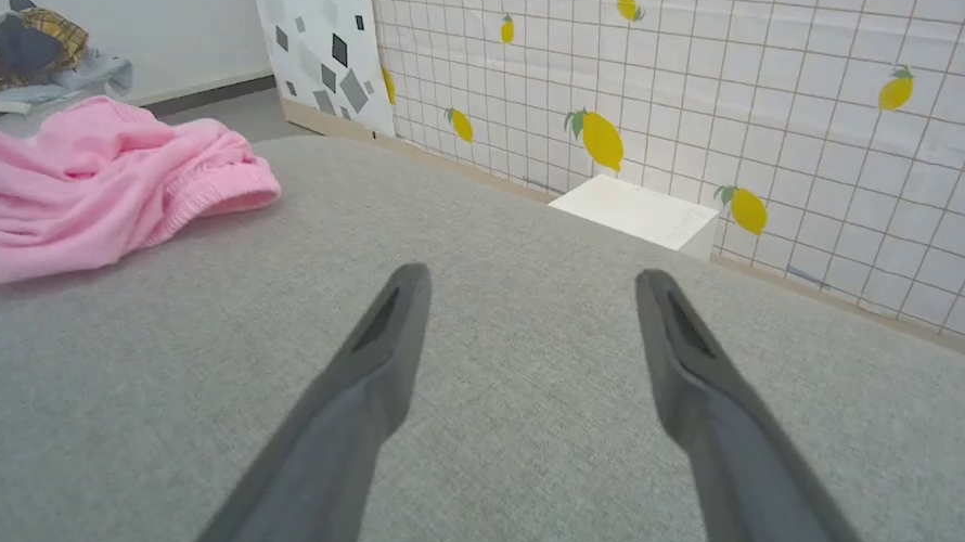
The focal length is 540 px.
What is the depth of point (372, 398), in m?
0.078
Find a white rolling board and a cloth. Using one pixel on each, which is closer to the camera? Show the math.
White rolling board: pixel (666, 220), depth ≈ 78.8 cm
Cloth: pixel (77, 195), depth ≈ 28.8 cm
Compare the depths: 28.8 < 78.8
Closer to the camera: cloth
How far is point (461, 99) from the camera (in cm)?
108.5
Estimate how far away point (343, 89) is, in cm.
134.4
